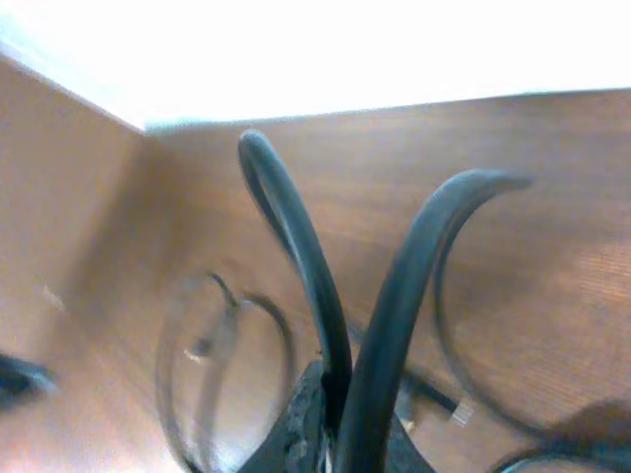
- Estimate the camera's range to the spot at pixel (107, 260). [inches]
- 31.4 in
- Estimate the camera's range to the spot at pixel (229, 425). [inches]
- 16.5 in
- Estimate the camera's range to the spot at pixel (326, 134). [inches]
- 19.2 in
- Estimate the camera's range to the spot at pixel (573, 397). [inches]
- 9.2 in
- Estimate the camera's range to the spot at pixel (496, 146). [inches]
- 12.9 in
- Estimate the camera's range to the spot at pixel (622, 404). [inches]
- 8.5 in
